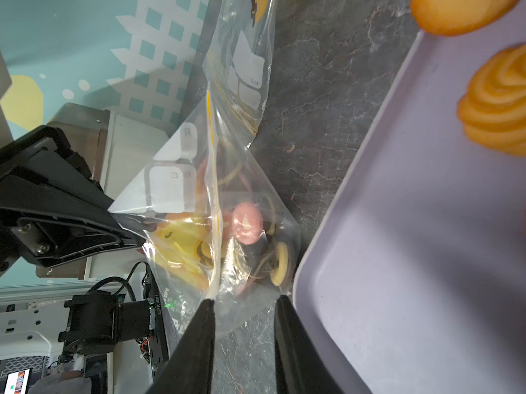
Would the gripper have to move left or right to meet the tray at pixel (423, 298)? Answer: right
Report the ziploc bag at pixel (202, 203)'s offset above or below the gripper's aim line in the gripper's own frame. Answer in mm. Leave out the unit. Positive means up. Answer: 25
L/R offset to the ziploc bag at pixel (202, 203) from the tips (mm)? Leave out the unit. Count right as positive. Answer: -24
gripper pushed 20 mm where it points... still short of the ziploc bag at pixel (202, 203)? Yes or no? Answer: Yes
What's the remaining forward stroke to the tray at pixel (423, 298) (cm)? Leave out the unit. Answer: 1.1
